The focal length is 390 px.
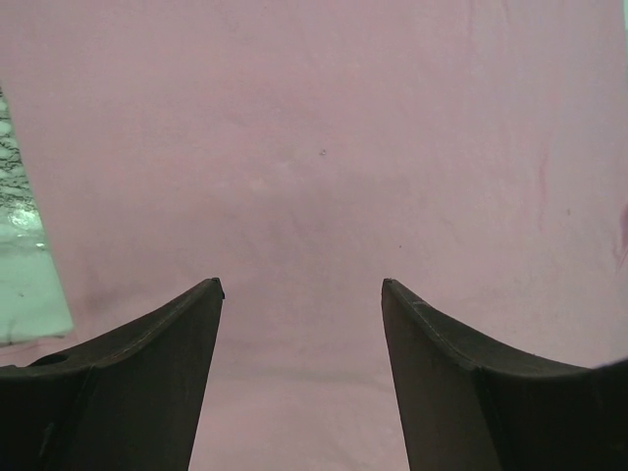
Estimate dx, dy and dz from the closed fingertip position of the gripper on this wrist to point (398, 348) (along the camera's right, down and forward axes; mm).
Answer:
(32, 16, -28)

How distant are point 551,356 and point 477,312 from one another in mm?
92

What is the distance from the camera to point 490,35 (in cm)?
29.3

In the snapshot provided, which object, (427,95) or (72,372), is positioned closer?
(72,372)

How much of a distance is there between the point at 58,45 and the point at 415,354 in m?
0.252

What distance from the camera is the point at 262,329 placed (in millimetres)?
261

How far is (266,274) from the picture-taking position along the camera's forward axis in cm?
25.8

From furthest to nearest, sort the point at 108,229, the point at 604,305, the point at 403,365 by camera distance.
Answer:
the point at 604,305
the point at 108,229
the point at 403,365

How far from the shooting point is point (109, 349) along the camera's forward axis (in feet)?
0.267

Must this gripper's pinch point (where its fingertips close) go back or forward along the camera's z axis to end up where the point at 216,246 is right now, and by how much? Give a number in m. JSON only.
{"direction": "forward", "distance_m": 0.099}

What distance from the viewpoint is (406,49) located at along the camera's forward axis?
27.5cm

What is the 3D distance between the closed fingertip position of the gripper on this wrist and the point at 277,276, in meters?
0.113

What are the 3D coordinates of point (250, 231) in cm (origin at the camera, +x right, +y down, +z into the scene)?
(-4.3, -0.6, 25.4)

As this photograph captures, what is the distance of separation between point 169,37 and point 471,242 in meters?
0.255

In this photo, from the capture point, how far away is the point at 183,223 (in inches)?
9.52

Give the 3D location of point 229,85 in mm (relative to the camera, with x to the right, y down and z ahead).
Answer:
(-56, -98, 244)

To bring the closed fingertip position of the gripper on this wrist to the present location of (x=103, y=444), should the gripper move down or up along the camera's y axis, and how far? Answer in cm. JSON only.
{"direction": "down", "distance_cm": 1.9}

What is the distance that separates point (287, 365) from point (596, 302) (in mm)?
284

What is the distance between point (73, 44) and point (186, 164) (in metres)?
0.090

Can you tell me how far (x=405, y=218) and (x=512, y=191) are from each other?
99 mm

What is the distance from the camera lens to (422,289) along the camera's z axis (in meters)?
0.292

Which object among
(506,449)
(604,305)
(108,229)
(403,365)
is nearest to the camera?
(506,449)

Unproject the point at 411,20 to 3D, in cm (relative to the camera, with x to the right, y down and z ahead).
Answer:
(6.8, -15.8, 27.4)

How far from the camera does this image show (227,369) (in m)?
0.256

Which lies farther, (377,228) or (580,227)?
(580,227)

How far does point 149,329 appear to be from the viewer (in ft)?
0.310

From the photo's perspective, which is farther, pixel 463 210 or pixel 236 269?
pixel 463 210
